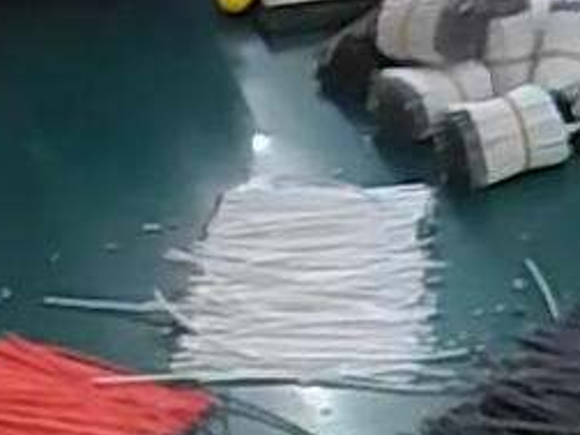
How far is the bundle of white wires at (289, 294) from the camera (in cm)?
50.6
